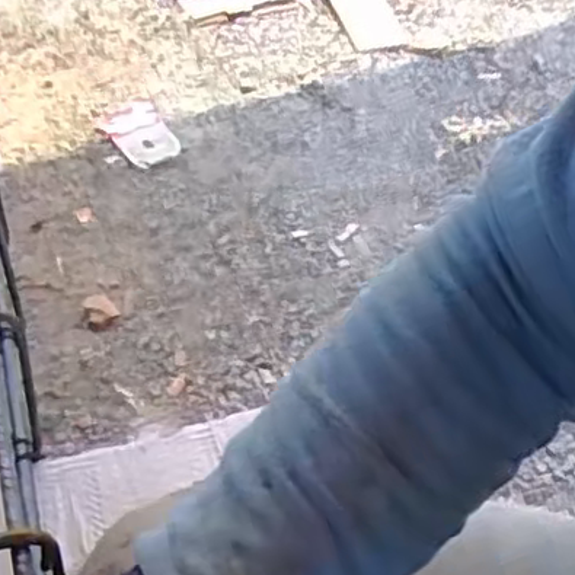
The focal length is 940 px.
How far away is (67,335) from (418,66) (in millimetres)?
714

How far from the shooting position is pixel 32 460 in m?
0.64

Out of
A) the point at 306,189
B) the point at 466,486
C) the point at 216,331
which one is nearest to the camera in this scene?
the point at 466,486

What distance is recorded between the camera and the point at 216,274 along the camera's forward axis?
1.09 m

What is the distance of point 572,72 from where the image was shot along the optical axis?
56.46 inches

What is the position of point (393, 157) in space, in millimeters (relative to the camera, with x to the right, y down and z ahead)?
(139, -170, 1250)

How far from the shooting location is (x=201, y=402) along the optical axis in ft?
3.08

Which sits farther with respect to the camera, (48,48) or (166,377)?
(48,48)

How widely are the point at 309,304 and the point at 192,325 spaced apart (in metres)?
0.13

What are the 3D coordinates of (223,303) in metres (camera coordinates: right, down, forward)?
(-0.072, 0.018, 1.055)

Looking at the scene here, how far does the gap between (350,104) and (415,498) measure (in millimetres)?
1059

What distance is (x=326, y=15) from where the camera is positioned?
154.4 cm

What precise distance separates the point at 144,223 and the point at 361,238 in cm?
26.5

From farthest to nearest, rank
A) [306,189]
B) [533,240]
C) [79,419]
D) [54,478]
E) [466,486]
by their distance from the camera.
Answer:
[306,189] > [79,419] > [54,478] > [466,486] > [533,240]

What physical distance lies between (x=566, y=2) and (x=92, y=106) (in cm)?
79.7

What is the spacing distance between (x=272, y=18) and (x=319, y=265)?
0.59 m

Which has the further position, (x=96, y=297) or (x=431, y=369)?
(x=96, y=297)

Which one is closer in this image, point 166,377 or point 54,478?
point 54,478

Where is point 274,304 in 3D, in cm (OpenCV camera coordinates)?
(-1.5, 2.0, 104.6)

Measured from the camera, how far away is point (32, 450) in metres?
0.65

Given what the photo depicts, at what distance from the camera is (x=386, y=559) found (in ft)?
1.07

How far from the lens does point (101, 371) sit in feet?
3.17

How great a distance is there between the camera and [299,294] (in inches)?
41.68
